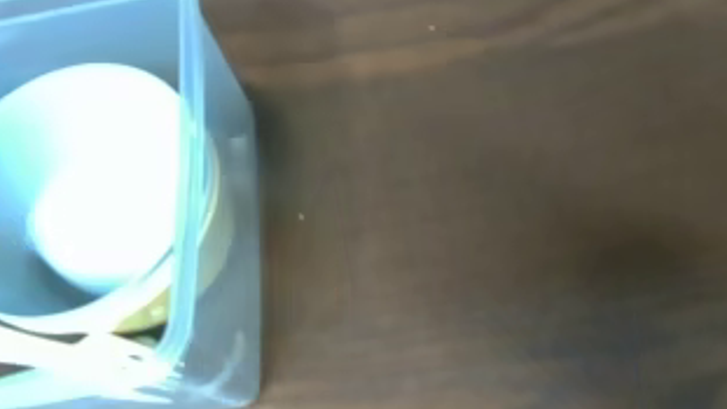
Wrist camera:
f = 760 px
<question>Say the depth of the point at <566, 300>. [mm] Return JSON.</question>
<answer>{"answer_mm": 326}</answer>
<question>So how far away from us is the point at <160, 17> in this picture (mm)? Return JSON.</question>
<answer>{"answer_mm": 350}</answer>
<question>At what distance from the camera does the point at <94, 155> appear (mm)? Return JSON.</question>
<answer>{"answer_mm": 374}</answer>
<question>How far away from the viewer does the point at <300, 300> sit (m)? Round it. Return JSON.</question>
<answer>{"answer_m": 0.36}</answer>
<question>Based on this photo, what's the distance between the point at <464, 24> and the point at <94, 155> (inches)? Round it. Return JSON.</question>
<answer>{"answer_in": 8}</answer>
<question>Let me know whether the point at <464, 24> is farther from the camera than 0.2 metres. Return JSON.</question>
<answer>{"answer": true}</answer>
